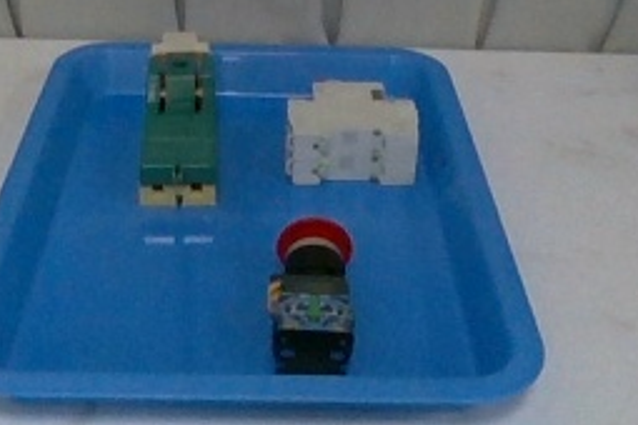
What's the minimum gripper opening that fits around the white terminal block at column 354, row 138?
Answer:
7.3 cm
how wide would u say the green-and-cream switch block at column 183, row 123 is
Answer:
4.1 cm
How far does the camera sit from the button at column 311, row 298?
Answer:
44.8 cm
Estimate how far from the lens the blue tray at column 58, row 316 is.
Answer:
48.4 cm
